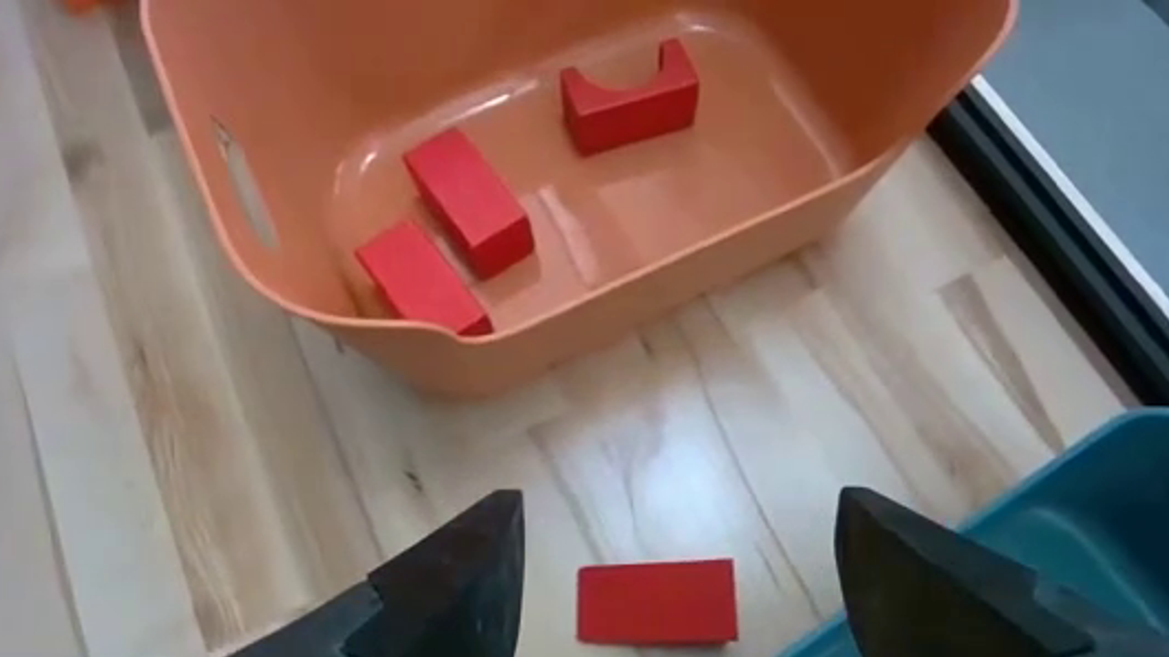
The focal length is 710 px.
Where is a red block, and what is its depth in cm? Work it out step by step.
Location: (658, 600)
Edge pixels: (576, 602), (737, 602)
Apparent size = 737 - 576 = 161 px
Physical size: about 6.4 cm
Distance = focal length * physical size / apparent size = 710 * 6.4 / 161 = 28.2 cm
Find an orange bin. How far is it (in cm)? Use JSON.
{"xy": [554, 199], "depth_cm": 34.6}
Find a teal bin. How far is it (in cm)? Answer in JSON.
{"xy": [1101, 512], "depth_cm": 28.0}
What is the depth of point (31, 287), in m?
0.338
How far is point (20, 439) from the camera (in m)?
0.313
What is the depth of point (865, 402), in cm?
31.3
